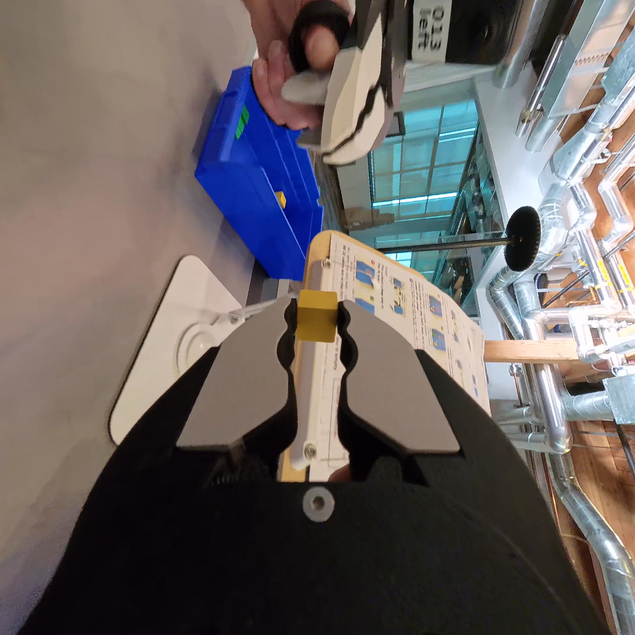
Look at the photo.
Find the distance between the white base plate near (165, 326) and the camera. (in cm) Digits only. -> 29.4
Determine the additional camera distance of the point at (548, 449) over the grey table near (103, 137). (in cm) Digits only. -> 220.7
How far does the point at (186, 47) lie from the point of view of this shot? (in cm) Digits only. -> 34.2
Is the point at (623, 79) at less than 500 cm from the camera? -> Yes.
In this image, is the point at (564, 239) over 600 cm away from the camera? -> No.
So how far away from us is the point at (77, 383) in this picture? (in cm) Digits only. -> 21.3
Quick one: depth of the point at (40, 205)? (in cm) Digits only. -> 19.2
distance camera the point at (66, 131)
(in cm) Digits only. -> 21.0
